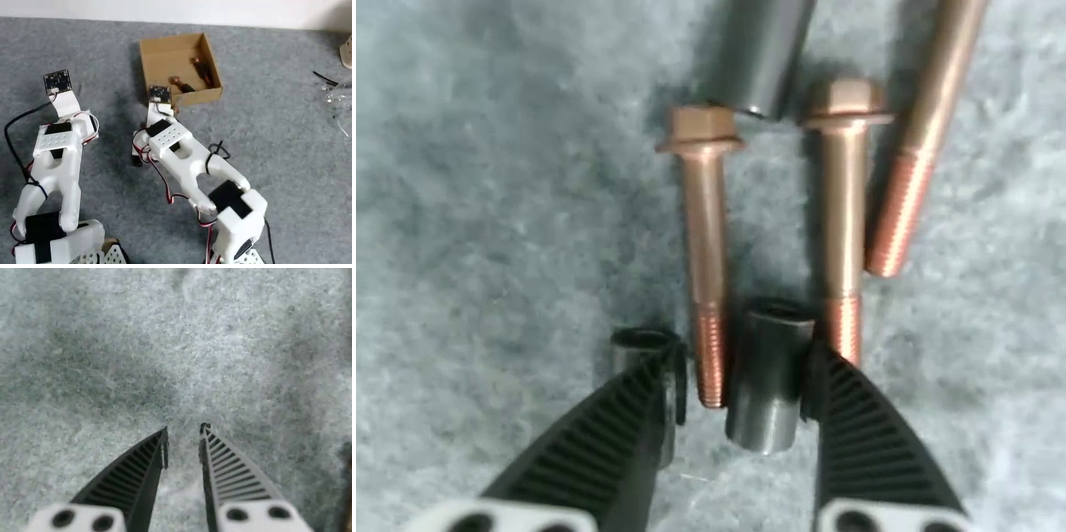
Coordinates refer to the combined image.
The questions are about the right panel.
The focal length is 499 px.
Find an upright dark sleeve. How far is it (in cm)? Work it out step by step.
Position in the image: (770, 377)
Endpoints: (758, 452), (779, 298)
Apparent size = sqrt((779 - 758)^2 + (452 - 298)^2) = 155 px
True size: about 3.7 cm
Distance from the camera = focal length * true size / apparent size = 499 * 3.7 / 155 = 11.9 cm
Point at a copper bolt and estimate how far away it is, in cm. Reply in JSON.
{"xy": [701, 234], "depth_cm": 11.6}
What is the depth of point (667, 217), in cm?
12.6
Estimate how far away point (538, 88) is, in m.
0.13
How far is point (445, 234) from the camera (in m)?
0.14
